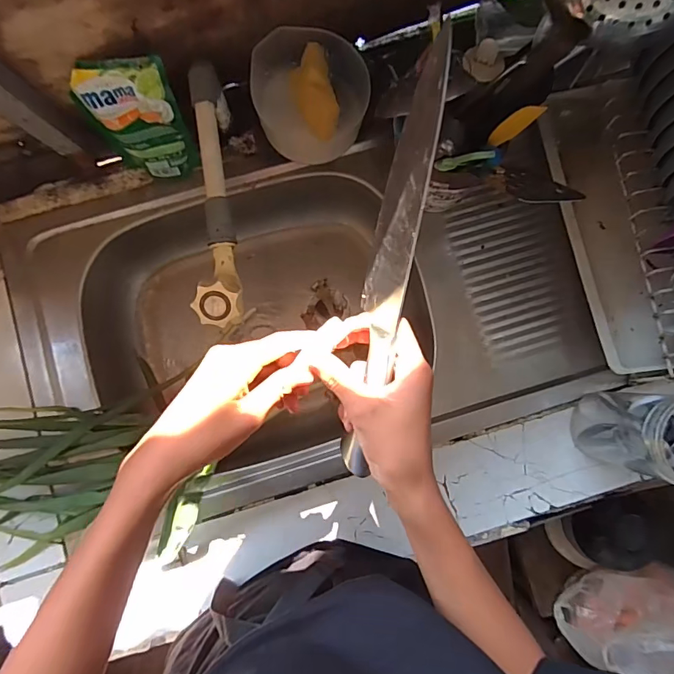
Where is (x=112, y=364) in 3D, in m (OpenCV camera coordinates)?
(-0.323, 0.039, 0.655)

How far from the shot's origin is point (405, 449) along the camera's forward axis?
12.50 inches

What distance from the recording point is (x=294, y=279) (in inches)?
28.99

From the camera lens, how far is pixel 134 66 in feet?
1.621

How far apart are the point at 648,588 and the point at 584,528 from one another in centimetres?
17.6

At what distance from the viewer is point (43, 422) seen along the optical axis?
0.601 m

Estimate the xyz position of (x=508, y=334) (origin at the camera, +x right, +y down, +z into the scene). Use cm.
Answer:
(23.9, -0.4, 61.3)

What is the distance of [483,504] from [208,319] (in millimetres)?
415

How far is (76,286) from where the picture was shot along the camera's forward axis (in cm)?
63.4

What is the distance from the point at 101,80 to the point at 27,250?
0.890 feet

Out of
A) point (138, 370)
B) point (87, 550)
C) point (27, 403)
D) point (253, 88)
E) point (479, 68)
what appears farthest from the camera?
point (138, 370)

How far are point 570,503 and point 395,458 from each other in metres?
0.394

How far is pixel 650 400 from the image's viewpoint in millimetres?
477

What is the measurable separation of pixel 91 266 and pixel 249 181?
9.99 inches

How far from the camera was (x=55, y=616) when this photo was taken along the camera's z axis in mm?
301

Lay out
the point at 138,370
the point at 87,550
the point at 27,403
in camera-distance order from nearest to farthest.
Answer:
the point at 87,550
the point at 27,403
the point at 138,370

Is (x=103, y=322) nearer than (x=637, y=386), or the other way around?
(x=637, y=386)

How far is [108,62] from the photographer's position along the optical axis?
0.490 metres

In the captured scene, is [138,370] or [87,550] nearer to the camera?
[87,550]

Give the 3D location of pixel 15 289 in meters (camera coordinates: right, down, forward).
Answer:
(-0.441, -0.066, 0.625)

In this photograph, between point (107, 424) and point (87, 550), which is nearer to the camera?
point (87, 550)

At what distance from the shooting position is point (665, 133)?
0.498 meters

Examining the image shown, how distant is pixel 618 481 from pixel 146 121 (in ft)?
2.469
